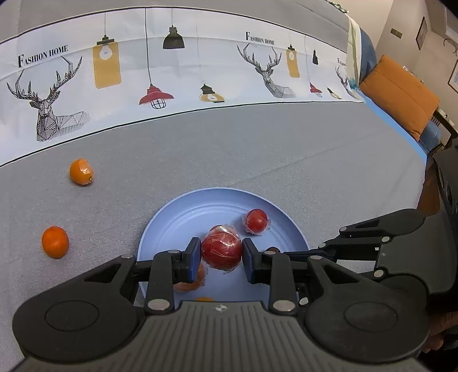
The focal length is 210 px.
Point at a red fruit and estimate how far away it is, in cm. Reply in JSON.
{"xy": [256, 221], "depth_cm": 25.6}
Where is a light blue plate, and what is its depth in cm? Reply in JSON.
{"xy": [194, 212], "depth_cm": 26.3}
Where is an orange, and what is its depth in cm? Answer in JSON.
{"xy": [54, 239], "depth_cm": 17.8}
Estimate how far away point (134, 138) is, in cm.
34.4
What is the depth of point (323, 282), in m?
0.071
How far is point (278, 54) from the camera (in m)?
0.599
